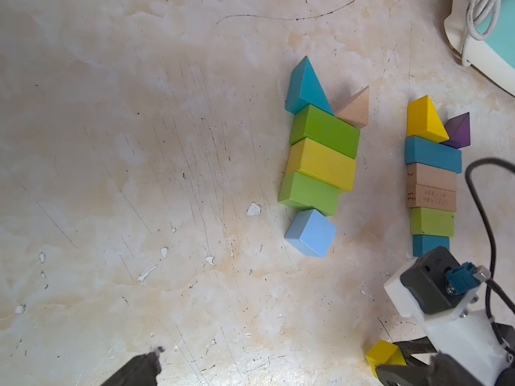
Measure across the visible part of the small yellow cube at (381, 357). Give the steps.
Actual size ≈ 3.4 cm
Endpoints: (368, 363), (399, 349)
Size in pixels = √((399 − 368)² + (363 − 349)²) = 34 px
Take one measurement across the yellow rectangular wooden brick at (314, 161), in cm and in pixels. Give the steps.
Actual size ≈ 6.4 cm
Endpoints: (289, 153), (354, 174)
Size in pixels = √((354 − 289)² + (174 − 153)²) = 68 px
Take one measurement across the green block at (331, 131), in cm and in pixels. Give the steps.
Actual size ≈ 6.5 cm
Endpoints: (292, 122), (358, 138)
Size in pixels = √((358 − 292)² + (138 − 122)²) = 68 px
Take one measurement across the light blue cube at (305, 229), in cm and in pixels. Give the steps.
Actual size ≈ 3.9 cm
Endpoints: (292, 222), (330, 243)
Size in pixels = √((330 − 292)² + (243 − 222)²) = 43 px
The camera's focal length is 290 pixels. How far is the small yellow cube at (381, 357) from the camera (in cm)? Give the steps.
Depth = focal length × actual size / size in pixels = 290 × 3.4 / 34 = 29.0 cm
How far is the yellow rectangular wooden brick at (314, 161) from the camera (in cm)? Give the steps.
Depth = focal length × actual size / size in pixels = 290 × 6.4 / 68 = 27.3 cm
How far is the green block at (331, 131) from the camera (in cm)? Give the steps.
Depth = focal length × actual size / size in pixels = 290 × 6.5 / 68 = 27.7 cm
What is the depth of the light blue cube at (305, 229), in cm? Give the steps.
Depth = focal length × actual size / size in pixels = 290 × 3.9 / 43 = 26.3 cm
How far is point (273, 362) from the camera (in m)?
0.258
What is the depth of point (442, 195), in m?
0.359
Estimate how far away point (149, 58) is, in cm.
22.9
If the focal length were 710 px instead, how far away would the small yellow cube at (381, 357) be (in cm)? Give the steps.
Depth = focal length × actual size / size in pixels = 710 × 3.4 / 34 = 71.0 cm
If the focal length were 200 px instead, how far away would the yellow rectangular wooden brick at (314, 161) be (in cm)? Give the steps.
Depth = focal length × actual size / size in pixels = 200 × 6.4 / 68 = 18.8 cm
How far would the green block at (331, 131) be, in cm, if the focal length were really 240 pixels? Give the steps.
Depth = focal length × actual size / size in pixels = 240 × 6.5 / 68 = 22.9 cm
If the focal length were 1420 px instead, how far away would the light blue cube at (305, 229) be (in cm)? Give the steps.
Depth = focal length × actual size / size in pixels = 1420 × 3.9 / 43 = 128.8 cm
